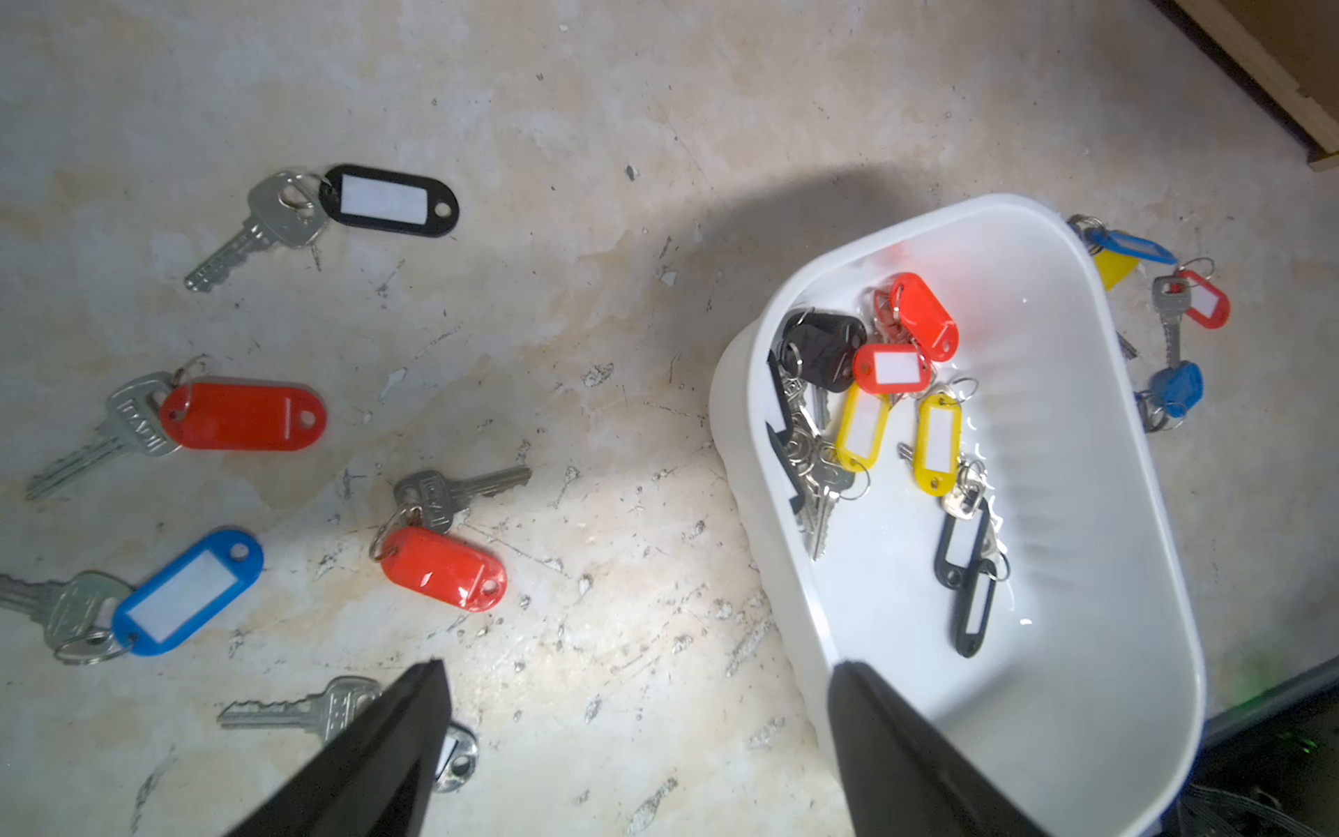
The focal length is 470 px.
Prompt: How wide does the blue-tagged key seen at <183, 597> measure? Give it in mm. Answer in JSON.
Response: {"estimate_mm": 22}

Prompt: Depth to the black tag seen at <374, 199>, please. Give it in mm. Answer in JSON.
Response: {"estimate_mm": 180}

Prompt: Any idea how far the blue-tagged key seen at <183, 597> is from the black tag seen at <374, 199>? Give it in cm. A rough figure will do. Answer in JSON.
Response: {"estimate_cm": 15}

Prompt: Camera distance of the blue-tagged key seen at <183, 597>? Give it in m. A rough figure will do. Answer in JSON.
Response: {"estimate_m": 0.16}

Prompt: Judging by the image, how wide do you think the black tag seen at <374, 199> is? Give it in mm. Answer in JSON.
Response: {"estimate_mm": 22}

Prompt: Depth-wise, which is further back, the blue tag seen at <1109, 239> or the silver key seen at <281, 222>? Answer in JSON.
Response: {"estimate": "blue tag"}

